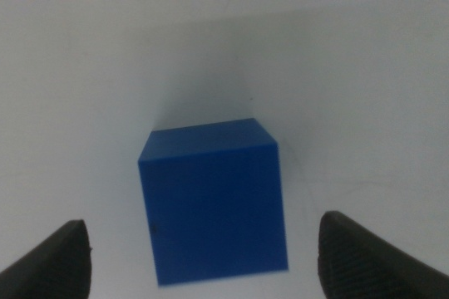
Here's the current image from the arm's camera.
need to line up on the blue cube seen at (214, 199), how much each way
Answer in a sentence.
Jog 0.002m right and 0.004m up.
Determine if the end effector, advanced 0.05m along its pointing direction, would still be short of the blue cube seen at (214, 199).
No.
